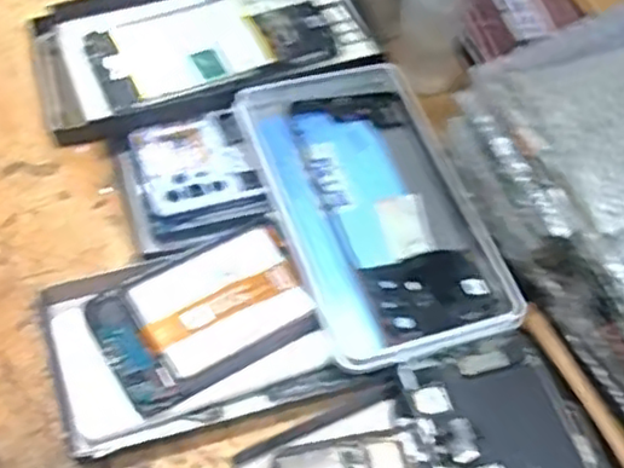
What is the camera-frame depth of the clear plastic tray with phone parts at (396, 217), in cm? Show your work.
Edges: (315, 75), (434, 354)
Physical span parallel to the image plane ≈ 16.8 cm
Span in the image = √((434 − 315)² + (354 − 75)²) = 303 px
Focal length ≈ 780 px
Distance from the camera = focal length × physical span ÷ span in the image = 780 × 16.8 ÷ 303 = 43.2 cm
